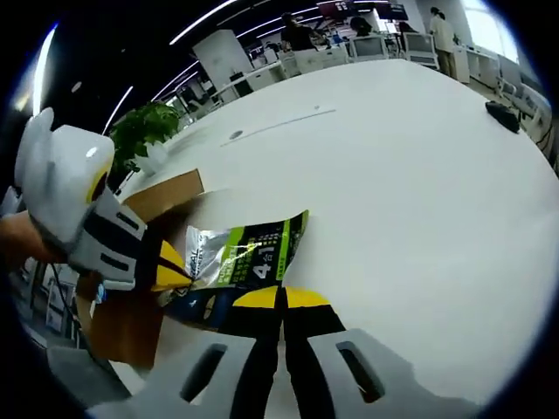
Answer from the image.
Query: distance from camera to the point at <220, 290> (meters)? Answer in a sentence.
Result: The range from the camera to the point at <220, 290> is 0.147 m.
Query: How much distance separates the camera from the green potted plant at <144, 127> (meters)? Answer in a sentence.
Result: The distance from the camera to the green potted plant at <144, 127> is 0.490 m.
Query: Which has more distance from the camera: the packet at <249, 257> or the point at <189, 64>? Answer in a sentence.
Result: Of the pair the point at <189, 64> and the packet at <249, 257>, the one farther out is the point at <189, 64>.
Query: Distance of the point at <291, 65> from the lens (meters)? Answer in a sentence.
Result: In this image, the depth of the point at <291, 65> is roughly 2.201 m.
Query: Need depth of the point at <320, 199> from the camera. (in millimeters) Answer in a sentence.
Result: The range from the camera to the point at <320, 199> is 192 mm.
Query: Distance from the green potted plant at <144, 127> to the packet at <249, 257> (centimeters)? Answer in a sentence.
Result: From the packet at <249, 257> to the green potted plant at <144, 127> it is 66.5 cm.
